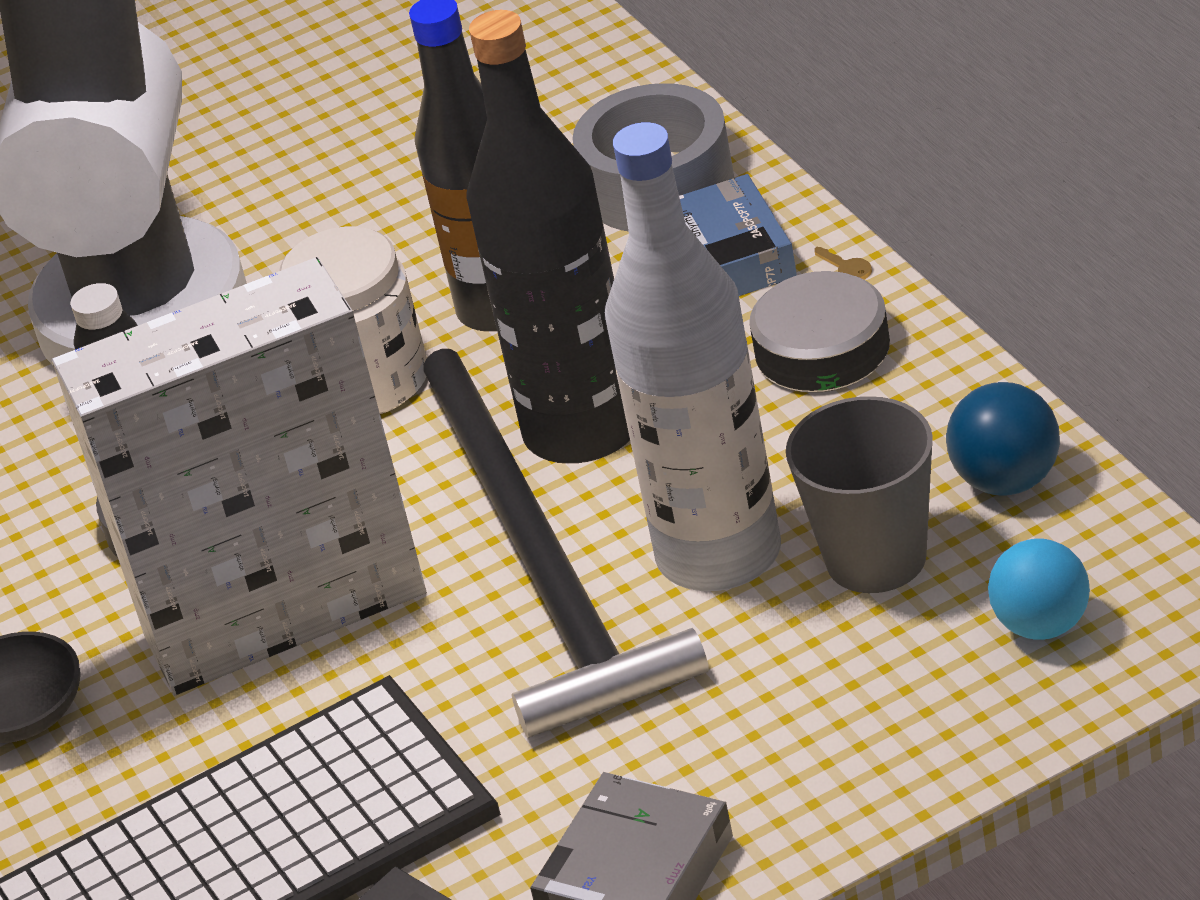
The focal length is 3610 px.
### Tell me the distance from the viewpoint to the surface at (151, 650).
7.1 feet

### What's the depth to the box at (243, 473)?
6.7 feet

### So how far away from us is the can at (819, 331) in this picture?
7.3 feet

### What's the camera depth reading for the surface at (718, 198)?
7.7 feet

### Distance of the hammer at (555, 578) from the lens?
6.9 feet

